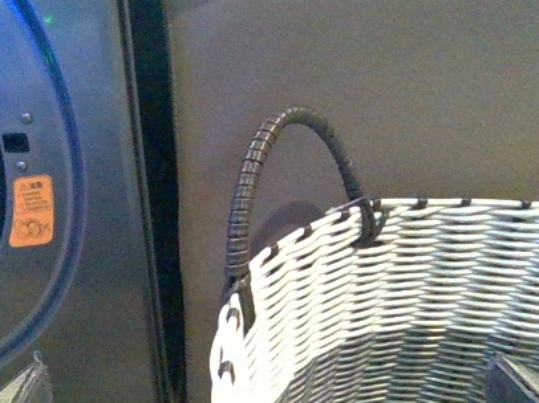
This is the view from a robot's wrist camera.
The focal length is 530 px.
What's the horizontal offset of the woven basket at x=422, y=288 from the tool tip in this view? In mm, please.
Something like 156 millimetres right.
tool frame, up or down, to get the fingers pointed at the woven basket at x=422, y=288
It's down.
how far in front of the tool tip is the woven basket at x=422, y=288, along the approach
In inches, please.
Roughly 10.5 inches ahead of the tips.
